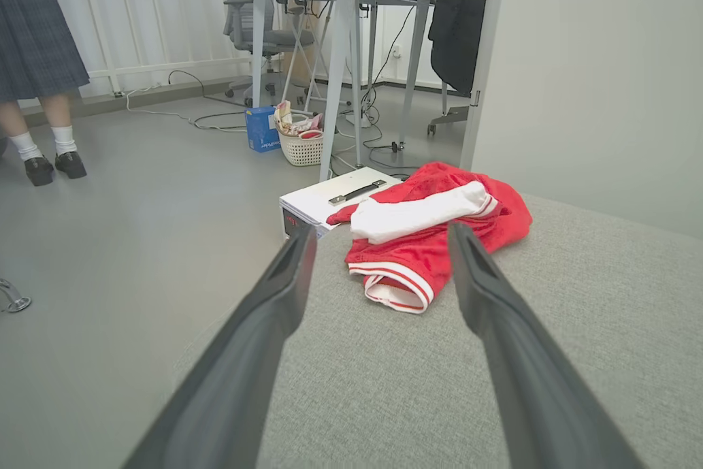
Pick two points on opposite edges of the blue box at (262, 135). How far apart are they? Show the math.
True span ≈ 21.1 cm
Edge pixels: (259, 107), (265, 151)
Span in pixels = √((265 − 259)² + (151 − 107)²) = 44 px
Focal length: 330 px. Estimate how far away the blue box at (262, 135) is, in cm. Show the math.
Depth = focal length × true span ÷ span in pixels = 330 × 21.1 ÷ 44 = 158.3 cm
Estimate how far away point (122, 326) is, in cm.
74.9
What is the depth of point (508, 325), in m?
0.07
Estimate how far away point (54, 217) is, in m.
1.17
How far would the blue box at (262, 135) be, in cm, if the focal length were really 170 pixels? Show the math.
Depth = focal length × true span ÷ span in pixels = 170 × 21.1 ÷ 44 = 81.5 cm
